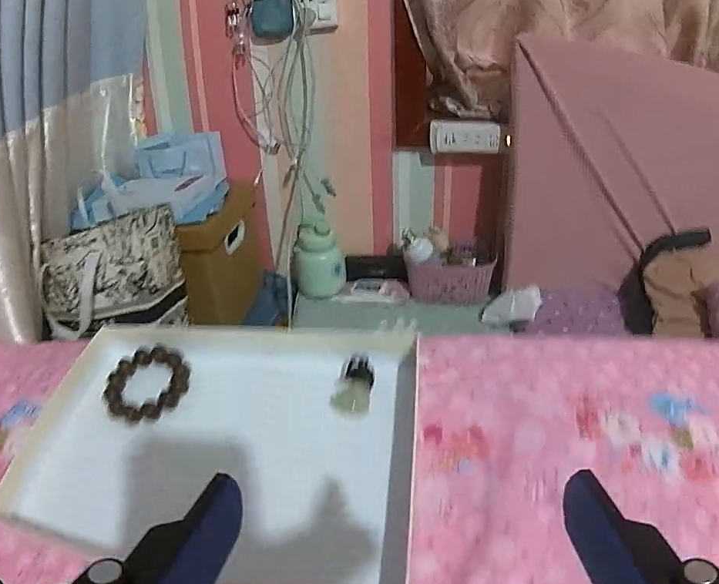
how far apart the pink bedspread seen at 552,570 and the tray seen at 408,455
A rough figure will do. 5 inches
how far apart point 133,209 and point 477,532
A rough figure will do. 31 inches
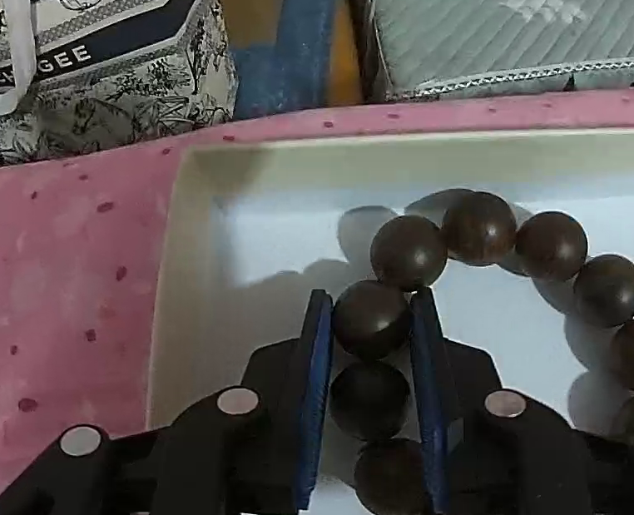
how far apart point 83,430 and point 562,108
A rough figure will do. 6 inches
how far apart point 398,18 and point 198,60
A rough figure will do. 11 inches
